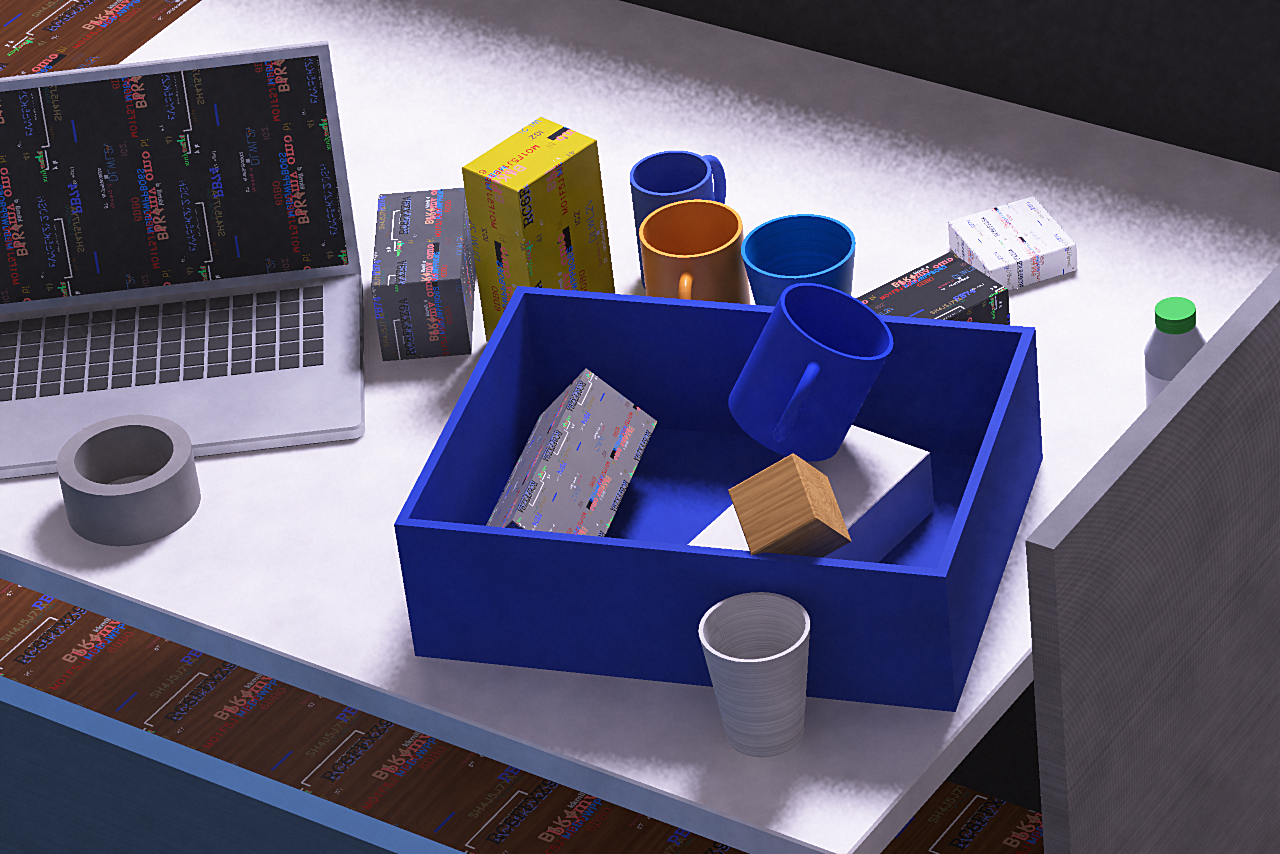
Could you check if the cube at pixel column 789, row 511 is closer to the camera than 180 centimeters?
No
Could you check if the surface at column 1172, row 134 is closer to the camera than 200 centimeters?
No
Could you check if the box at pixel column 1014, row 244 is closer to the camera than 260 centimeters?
No
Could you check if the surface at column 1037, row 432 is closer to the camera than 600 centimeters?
Yes
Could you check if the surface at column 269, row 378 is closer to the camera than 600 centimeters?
Yes
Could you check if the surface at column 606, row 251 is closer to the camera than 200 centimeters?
No
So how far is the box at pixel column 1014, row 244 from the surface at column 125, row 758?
A string stretched from the box at pixel column 1014, row 244 to the surface at column 125, row 758 would measure 99 centimeters.
